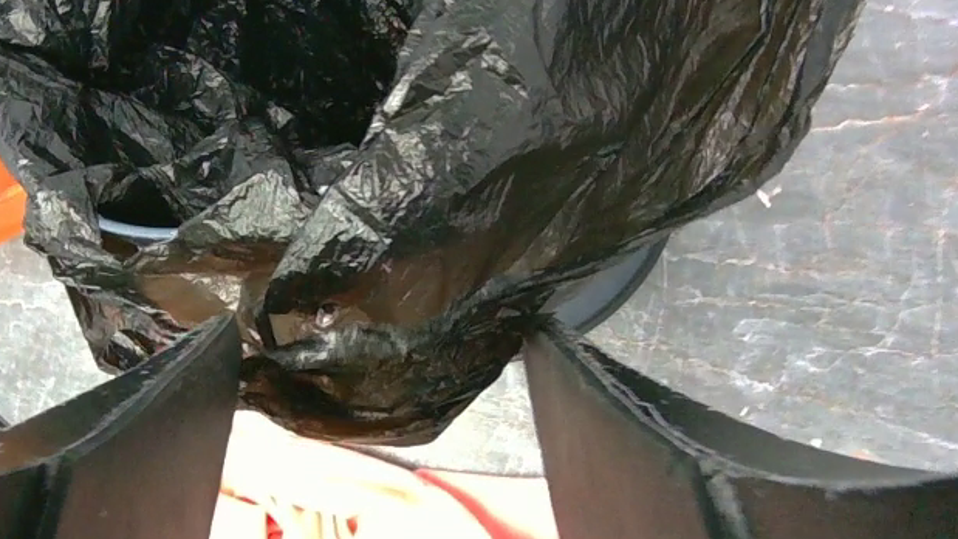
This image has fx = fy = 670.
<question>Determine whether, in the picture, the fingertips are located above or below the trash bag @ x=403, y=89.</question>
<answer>The fingertips appear below the trash bag @ x=403, y=89 in the picture.</answer>
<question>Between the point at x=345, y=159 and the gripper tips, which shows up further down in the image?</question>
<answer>In the image, the gripper tips appear further down.</answer>
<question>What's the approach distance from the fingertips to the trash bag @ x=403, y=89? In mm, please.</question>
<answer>Along where the gripper points, the separation between its tips and the trash bag @ x=403, y=89 is 13 mm.</answer>
